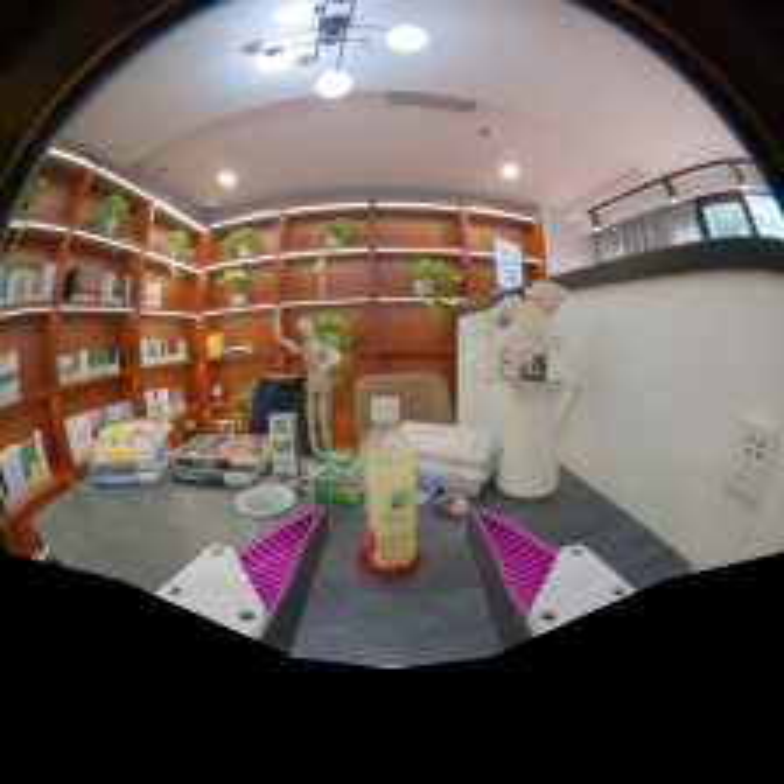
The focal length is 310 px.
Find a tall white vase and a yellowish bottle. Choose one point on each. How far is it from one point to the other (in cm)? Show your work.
Tall white vase: pixel (530, 460), depth ≈ 48.0 cm
Yellowish bottle: pixel (390, 547), depth ≈ 31.6 cm
Offset across the image ≈ 24.6 cm
Depth offset = 48.0 − 31.6 = 16.4 cm
Straight-line distance = √(offset across the image² + depth offset²) = √(24.6² + 16.4²) = 29.6 cm
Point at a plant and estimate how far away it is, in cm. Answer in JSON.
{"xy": [330, 327], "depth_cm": 236.0}
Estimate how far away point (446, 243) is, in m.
2.49
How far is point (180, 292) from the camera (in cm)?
219.3
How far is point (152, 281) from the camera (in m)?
1.77
